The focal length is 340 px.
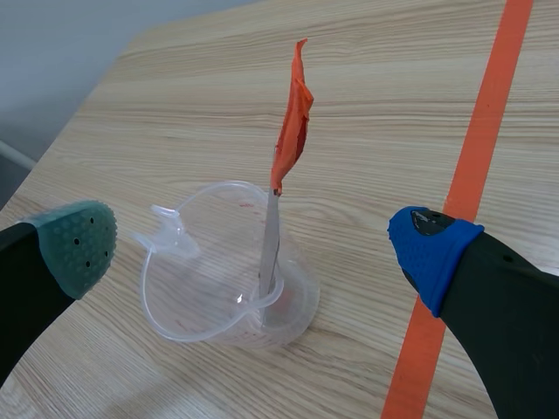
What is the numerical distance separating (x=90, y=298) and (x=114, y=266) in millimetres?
40

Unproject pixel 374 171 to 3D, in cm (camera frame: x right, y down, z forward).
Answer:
(7.1, -2.8, 27.1)

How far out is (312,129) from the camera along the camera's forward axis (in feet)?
1.07

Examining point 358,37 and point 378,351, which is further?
point 358,37

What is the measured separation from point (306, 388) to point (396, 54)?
11.67 inches

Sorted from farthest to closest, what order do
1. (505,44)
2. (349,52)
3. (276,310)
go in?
(349,52), (505,44), (276,310)

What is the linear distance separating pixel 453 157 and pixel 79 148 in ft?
1.78

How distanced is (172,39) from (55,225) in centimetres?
59.8

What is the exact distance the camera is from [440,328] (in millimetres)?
197

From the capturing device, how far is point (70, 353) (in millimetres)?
325

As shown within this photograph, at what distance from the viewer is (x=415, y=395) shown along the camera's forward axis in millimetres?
187

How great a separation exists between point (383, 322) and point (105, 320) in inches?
10.33

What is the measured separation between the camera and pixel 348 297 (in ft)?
0.76

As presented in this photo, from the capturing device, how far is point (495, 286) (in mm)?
74

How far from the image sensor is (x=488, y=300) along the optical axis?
3.00 inches

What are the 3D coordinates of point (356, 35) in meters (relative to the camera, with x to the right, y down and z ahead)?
(0.077, -0.185, 0.364)

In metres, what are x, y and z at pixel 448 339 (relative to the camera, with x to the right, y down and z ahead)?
(0.093, 0.075, 0.192)

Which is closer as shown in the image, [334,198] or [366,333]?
[366,333]

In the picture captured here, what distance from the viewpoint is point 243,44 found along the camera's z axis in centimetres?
46.4

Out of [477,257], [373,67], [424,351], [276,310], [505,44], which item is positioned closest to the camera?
[477,257]

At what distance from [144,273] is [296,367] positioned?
115mm

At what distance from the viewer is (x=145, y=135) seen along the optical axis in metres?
0.46
